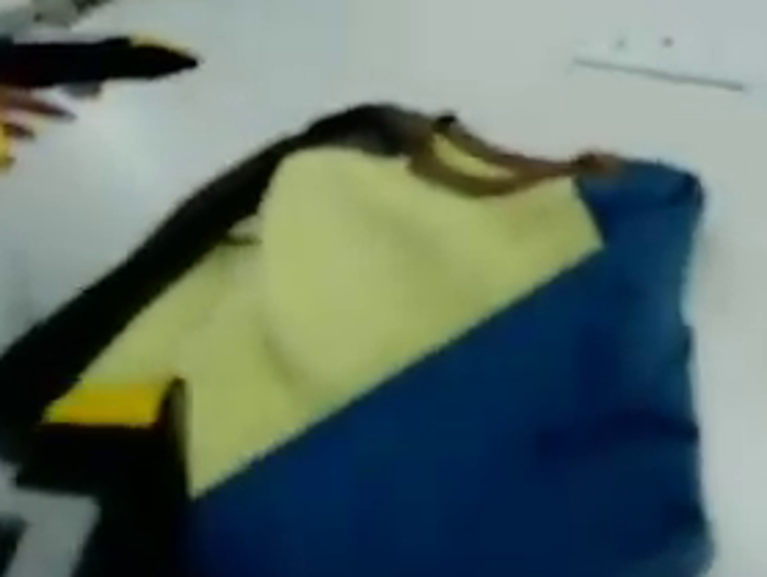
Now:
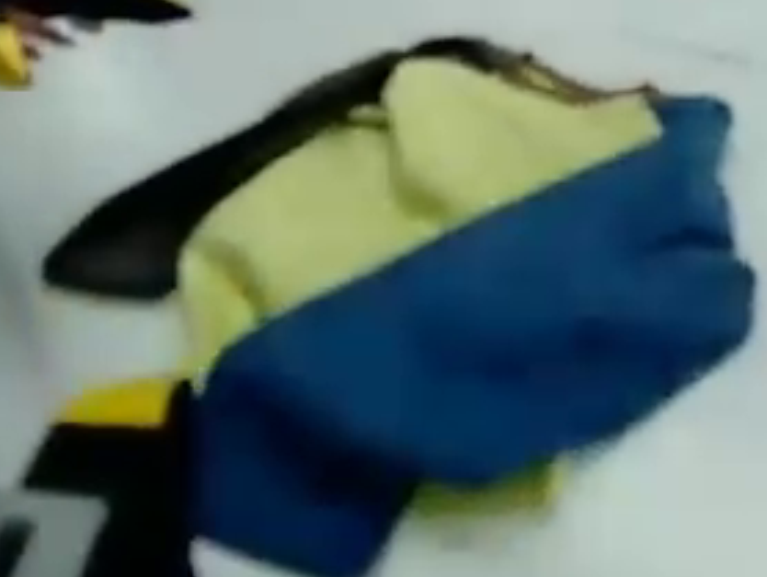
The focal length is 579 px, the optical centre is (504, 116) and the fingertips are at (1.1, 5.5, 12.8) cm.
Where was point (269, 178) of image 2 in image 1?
[170, 305]
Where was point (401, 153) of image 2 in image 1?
[266, 300]
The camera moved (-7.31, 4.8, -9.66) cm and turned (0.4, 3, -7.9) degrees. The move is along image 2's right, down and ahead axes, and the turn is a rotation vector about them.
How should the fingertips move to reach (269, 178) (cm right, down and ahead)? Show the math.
Match in image 1: (170, 305)
Lens distortion: too large to triangulate
Depth ≈ 31.6 cm
Right of the camera ≈ -13.7 cm
Down from the camera ≈ 3.6 cm
Offset = (right, down, depth) − fingertips = (-13.7, 3.6, 31.6) − (1.1, 5.5, 12.8) = (-14.8, -1.9, 18.8) cm
Would closing now pinch that exact spot? no
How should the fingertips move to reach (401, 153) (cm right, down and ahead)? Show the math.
Match in image 1: (266, 300)
Lens distortion: too large to triangulate
Depth ≈ 33.0 cm
Right of the camera = (x − centre x) × depth / focal length = (401 − 504) × 33.0 / 579 = -5.9 cm
Down from the camera = (y − centre y) × depth / focal length = (153 − 116) × 33.0 / 579 = 2.1 cm
Offset = (right, down, depth) − fingertips = (-5.9, 2.1, 33.0) − (1.1, 5.5, 12.8) = (-7.0, -3.4, 20.2) cm
Would closing now pinch that exact spot? no
